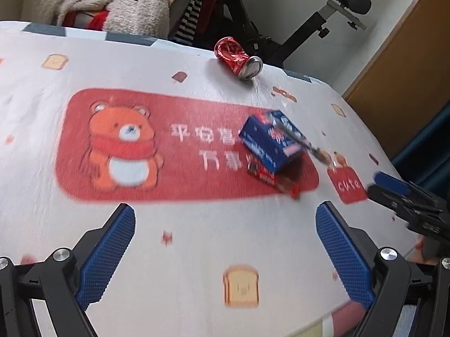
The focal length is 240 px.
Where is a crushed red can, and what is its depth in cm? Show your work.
Position in the image: (238, 59)
Edges: (218, 40), (256, 75)
Apparent size = sqrt((256 - 218)^2 + (75 - 40)^2) = 52 px
True size ≈ 10.8 cm
Depth = focal length * true size / apparent size = 240 * 10.8 / 52 = 49.8 cm
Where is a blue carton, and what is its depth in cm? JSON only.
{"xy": [273, 141], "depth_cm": 32.0}
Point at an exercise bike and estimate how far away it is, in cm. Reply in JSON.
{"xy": [307, 30], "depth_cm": 94.0}
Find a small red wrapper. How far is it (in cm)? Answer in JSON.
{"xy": [275, 180], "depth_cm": 32.9}
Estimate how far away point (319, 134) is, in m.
0.47
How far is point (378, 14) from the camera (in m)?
0.93
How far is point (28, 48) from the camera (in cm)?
30.3
